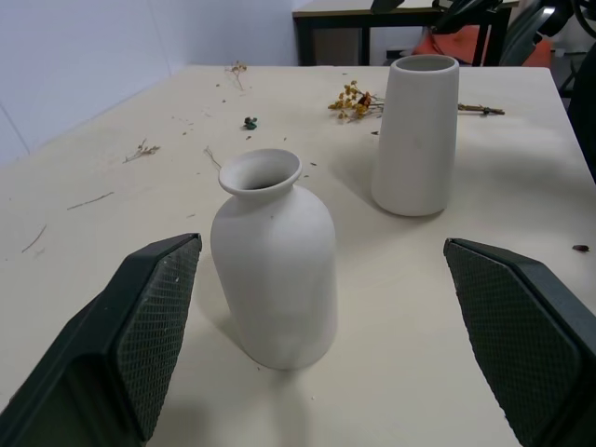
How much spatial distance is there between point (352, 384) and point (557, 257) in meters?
0.200

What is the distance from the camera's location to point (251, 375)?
0.771 ft

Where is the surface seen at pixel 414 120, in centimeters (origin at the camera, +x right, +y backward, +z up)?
(9.5, -29.9, 8.6)

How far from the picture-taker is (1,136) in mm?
552

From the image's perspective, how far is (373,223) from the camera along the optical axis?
35.1cm

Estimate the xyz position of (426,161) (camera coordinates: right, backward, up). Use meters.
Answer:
(0.111, -0.316, 0.055)

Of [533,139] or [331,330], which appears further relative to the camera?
[533,139]

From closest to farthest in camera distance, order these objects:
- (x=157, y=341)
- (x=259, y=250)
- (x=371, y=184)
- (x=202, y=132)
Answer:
(x=157, y=341) → (x=259, y=250) → (x=371, y=184) → (x=202, y=132)

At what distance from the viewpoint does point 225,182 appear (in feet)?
0.596

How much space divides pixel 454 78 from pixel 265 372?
262 mm

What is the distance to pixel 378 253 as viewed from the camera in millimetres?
318

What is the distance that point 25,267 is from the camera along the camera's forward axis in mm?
347

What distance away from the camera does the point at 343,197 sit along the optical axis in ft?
1.273

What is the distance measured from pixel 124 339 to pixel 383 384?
198 millimetres

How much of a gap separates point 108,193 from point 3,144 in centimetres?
25.8

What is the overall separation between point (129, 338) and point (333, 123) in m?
0.513

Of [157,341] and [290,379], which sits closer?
[157,341]

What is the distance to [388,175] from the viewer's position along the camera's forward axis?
1.104ft

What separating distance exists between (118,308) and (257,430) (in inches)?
6.98

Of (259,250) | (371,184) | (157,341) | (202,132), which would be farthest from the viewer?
(202,132)

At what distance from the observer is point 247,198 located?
0.177 metres

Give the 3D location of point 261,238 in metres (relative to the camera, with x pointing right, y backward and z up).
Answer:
(-0.018, -0.184, -0.007)

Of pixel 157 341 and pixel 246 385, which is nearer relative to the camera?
pixel 157 341
